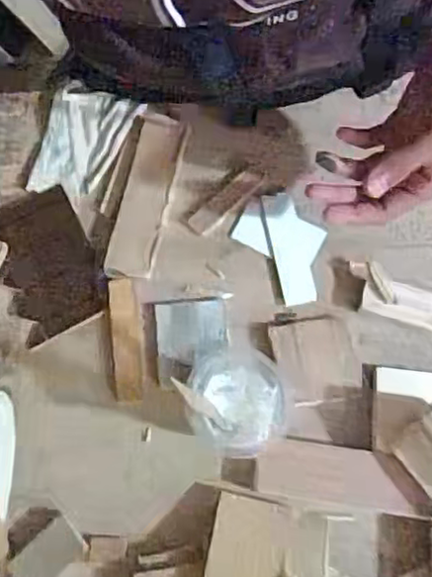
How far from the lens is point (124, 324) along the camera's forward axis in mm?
567

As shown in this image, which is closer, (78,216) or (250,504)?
(250,504)

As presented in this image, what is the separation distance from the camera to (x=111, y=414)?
551 mm

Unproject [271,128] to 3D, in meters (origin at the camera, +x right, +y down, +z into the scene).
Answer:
(0.054, -0.159, 0.633)

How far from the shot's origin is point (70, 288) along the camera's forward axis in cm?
57.9

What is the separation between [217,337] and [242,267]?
69mm

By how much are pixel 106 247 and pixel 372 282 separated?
234 mm

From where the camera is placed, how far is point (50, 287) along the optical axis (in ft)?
1.91

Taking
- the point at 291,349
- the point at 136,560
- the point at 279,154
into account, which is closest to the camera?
the point at 136,560

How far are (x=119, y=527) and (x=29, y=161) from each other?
33.5 centimetres

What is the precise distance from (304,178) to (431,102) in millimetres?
174

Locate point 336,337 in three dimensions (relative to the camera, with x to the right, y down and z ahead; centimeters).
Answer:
(10.0, 3.9, 57.6)

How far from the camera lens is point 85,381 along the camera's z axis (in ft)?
1.84

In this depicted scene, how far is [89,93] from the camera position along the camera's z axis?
0.63 meters

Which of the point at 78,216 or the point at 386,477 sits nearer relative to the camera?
the point at 386,477

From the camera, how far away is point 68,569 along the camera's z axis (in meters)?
0.52

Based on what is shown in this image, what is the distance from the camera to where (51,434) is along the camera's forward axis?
0.55 m

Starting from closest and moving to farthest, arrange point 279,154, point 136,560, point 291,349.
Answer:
point 136,560
point 291,349
point 279,154

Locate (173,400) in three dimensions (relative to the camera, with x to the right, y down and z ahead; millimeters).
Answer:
(-37, 90, 553)

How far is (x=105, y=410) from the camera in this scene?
552mm

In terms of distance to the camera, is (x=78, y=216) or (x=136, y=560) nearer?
(x=136, y=560)

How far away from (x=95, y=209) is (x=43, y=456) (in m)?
0.22

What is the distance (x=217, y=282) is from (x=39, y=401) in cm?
18.4
